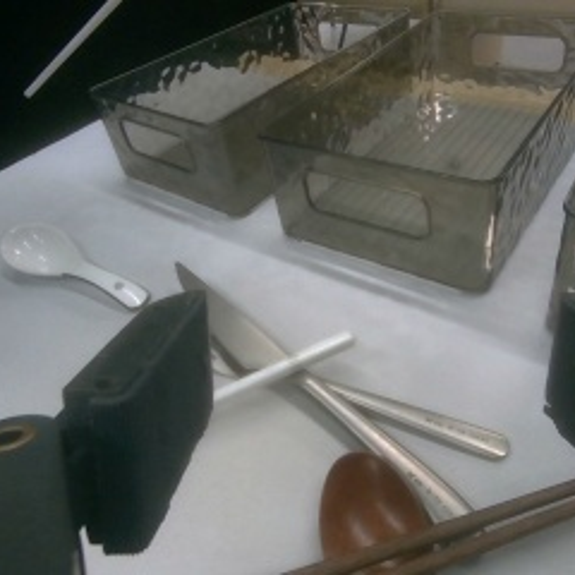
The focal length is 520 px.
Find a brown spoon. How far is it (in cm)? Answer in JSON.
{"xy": [370, 509], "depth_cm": 20.0}
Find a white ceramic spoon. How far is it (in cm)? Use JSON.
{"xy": [39, 247], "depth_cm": 36.9}
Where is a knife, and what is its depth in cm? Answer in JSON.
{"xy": [250, 350], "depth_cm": 27.6}
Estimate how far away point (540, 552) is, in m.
0.198
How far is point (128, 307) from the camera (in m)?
0.330
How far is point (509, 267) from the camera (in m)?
0.317
